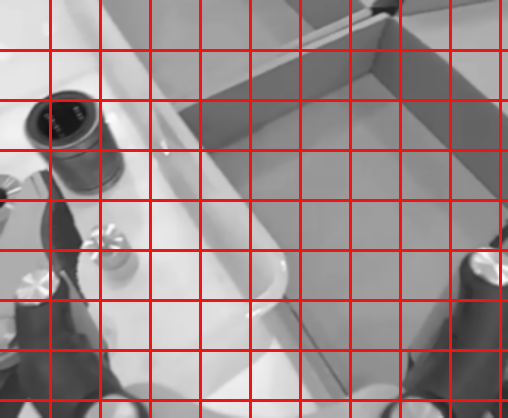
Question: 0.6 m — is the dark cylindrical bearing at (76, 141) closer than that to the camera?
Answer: yep

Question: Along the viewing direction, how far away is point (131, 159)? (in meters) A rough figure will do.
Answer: roughly 0.35 m

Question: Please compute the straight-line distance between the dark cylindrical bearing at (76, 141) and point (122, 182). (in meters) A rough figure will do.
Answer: roughly 0.07 m

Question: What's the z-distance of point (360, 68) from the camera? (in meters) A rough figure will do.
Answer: roughly 0.38 m

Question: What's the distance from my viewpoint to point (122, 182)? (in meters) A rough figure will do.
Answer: roughly 0.34 m

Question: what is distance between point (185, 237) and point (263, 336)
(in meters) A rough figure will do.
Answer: roughly 0.09 m

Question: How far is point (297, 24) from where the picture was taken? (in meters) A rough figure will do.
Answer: roughly 0.41 m

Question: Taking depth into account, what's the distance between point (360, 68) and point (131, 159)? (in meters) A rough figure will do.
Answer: roughly 0.23 m

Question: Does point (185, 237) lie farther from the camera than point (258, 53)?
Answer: nope

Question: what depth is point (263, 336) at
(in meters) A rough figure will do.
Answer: roughly 0.30 m

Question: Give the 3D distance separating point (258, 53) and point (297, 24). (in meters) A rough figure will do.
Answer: roughly 0.06 m

